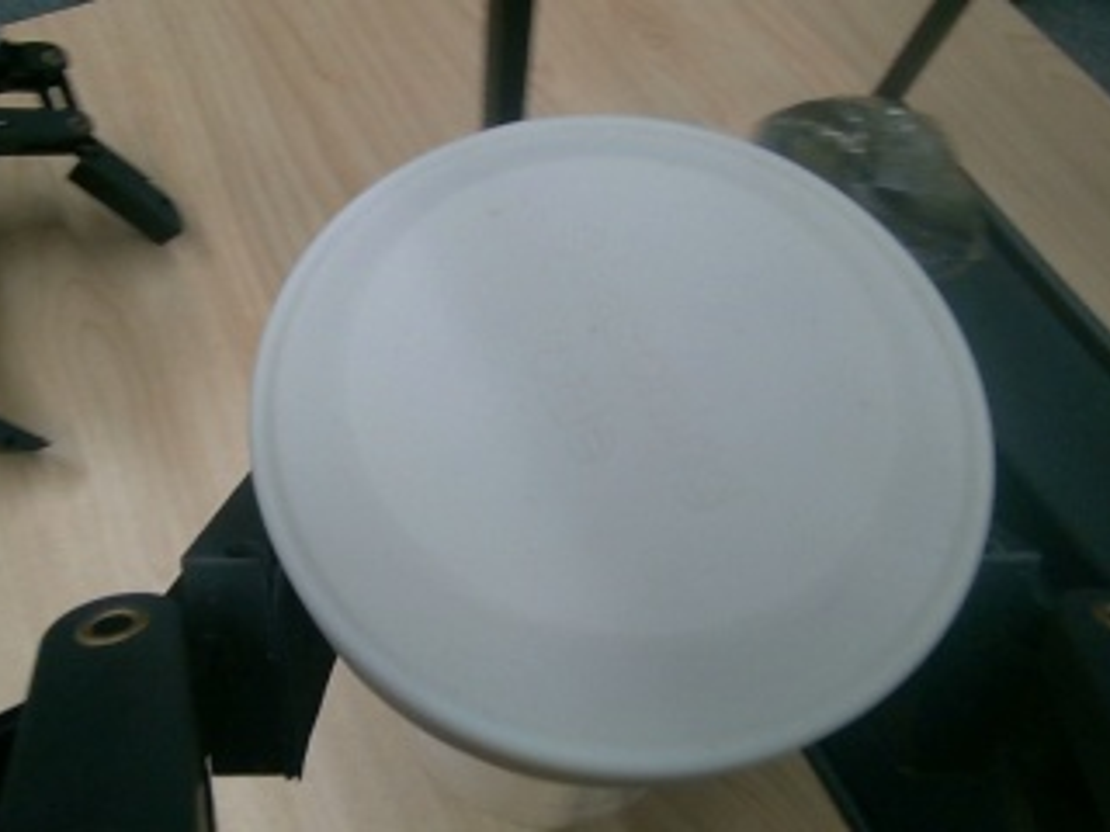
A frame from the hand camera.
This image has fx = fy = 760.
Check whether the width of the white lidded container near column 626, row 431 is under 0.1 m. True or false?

true

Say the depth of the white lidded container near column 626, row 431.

Relative to the camera, the white lidded container near column 626, row 431 sits at a depth of 3.0 in.

